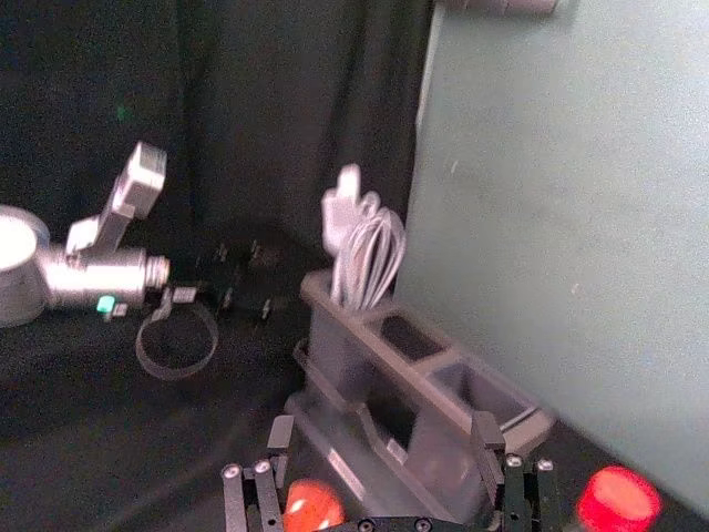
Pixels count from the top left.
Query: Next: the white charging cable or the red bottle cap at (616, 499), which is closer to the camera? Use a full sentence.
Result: Of the white charging cable and the red bottle cap at (616, 499), the shallower in depth is the red bottle cap.
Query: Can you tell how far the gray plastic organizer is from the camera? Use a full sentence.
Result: The distance from the camera to the gray plastic organizer is 20.2 inches.
